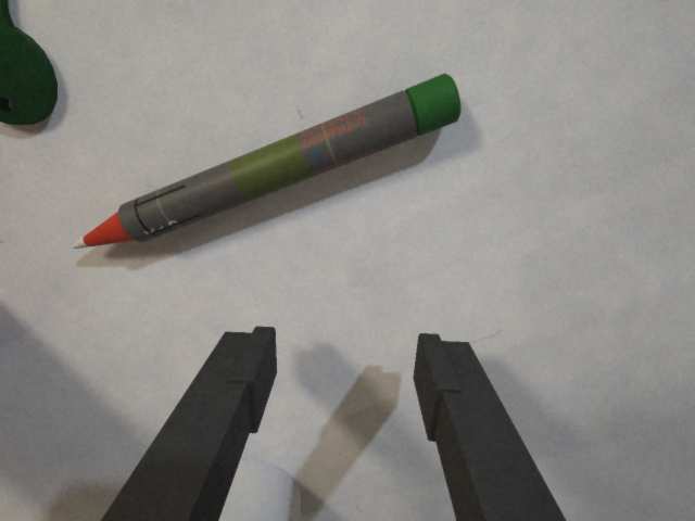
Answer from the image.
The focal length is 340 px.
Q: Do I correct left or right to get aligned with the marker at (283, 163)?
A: Left
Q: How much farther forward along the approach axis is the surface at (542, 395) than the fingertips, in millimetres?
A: 22 millimetres
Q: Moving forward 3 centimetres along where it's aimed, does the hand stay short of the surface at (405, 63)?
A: No
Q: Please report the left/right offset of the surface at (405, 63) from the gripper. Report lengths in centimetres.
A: 1.7 centimetres right
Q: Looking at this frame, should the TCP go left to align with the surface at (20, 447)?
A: Yes
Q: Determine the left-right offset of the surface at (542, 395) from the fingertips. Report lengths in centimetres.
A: 8.2 centimetres right
